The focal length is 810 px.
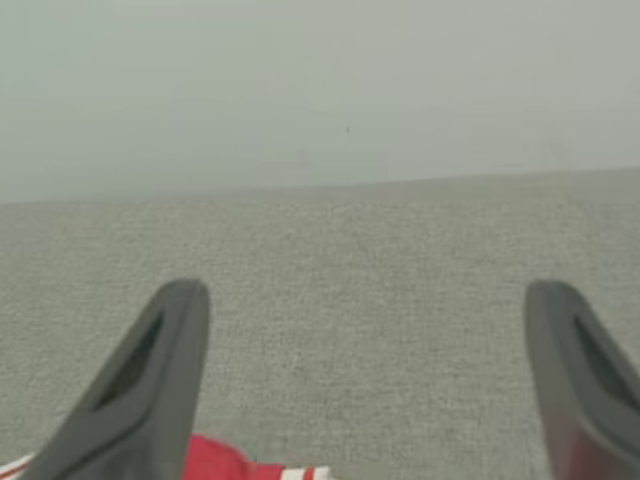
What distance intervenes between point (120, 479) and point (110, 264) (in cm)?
35.7

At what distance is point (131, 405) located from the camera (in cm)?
8.5

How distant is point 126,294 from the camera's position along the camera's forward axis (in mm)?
393

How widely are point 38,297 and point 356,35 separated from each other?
0.31 m

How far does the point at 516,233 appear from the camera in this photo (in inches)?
15.85

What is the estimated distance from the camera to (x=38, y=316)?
388 millimetres

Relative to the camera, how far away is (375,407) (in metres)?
0.30

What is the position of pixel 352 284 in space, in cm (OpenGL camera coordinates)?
(1.5, -2.0, -37.7)

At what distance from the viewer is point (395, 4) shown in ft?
1.91

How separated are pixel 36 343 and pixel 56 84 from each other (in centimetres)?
33.9

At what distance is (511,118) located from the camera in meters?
0.61

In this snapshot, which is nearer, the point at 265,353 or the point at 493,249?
the point at 265,353

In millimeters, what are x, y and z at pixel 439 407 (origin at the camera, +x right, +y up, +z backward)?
(45, -63, -299)

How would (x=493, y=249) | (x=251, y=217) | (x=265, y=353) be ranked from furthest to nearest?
(x=251, y=217) → (x=493, y=249) → (x=265, y=353)

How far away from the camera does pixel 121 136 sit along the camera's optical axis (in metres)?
0.67

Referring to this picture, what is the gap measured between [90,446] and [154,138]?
0.60 metres

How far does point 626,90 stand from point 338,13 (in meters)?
0.22

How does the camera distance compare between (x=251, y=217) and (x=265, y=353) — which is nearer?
(x=265, y=353)

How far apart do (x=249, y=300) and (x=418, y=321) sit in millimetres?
82

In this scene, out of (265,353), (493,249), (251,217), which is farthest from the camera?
(251,217)

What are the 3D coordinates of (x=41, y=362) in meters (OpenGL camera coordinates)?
(-0.122, -0.054, -0.355)

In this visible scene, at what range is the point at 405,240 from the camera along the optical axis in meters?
0.41
